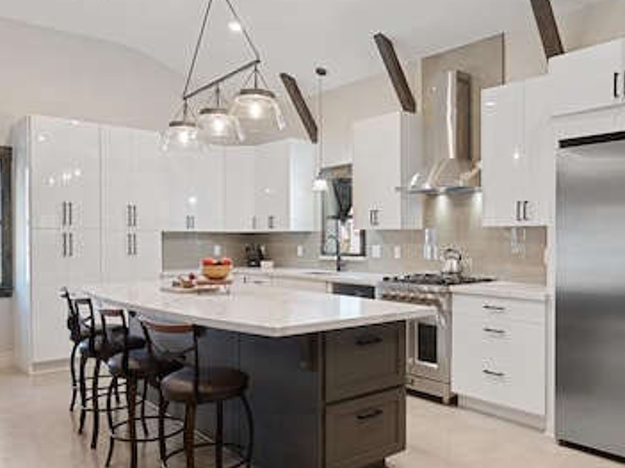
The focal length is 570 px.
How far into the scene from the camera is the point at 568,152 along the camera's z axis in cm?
338

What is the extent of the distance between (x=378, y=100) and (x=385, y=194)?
1.16 m

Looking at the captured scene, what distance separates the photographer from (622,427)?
10.3 ft

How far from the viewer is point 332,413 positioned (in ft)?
9.31

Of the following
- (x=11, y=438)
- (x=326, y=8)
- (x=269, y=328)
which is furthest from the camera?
(x=326, y=8)

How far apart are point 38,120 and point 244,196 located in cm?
240

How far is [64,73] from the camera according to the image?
20.8ft

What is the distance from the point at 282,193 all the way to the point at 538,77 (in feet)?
10.8

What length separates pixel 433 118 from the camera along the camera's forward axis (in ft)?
16.8

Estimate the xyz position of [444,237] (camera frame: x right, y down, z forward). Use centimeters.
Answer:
(121, 4, 517)

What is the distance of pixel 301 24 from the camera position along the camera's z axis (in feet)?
18.0

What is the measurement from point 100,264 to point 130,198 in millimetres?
747

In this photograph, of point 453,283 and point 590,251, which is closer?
point 590,251

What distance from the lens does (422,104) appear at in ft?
17.8

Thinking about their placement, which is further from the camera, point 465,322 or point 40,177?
point 40,177

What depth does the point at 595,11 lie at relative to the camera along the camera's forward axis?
4050 millimetres

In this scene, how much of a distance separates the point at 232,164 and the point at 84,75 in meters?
1.85

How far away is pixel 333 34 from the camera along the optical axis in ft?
18.1

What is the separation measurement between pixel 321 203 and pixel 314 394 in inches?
159

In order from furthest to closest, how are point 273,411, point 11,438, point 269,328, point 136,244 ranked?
point 136,244 → point 11,438 → point 273,411 → point 269,328

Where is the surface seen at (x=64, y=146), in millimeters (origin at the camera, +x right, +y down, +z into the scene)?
(-2357, -833, 5729)

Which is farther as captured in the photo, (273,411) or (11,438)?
(11,438)

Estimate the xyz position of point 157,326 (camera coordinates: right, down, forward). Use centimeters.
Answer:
(-72, 44, 275)
